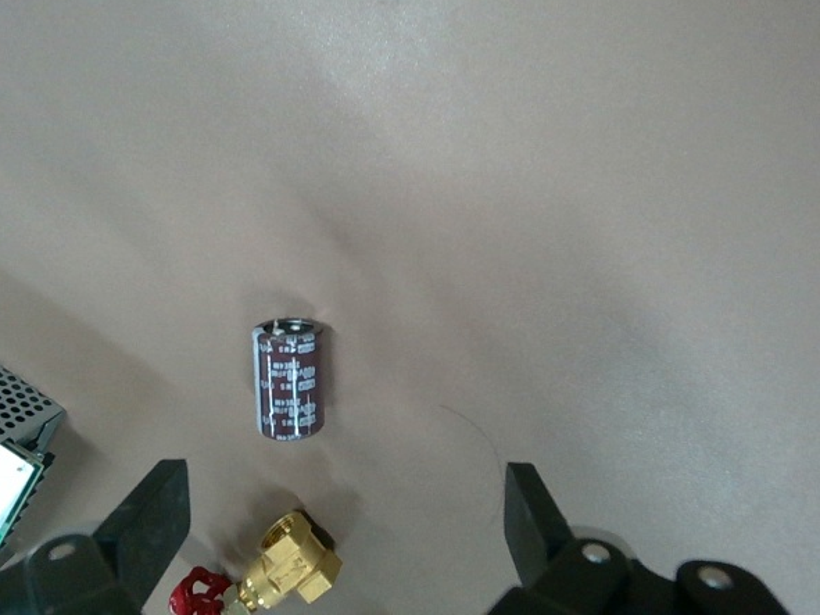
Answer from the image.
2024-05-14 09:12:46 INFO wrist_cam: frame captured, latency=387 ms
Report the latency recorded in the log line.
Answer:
The recorded latency is 387 ms.
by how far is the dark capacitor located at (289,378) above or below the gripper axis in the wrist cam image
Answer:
up: 0.020 meters
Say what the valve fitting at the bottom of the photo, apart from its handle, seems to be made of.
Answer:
It seems to be made of brass.
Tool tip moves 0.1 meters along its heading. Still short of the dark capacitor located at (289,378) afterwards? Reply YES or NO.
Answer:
NO
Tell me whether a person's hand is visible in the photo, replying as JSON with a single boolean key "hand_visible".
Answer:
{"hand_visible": false}
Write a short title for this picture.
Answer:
Small Parts Before a Gripper
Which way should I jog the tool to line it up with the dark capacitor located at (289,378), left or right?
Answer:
left
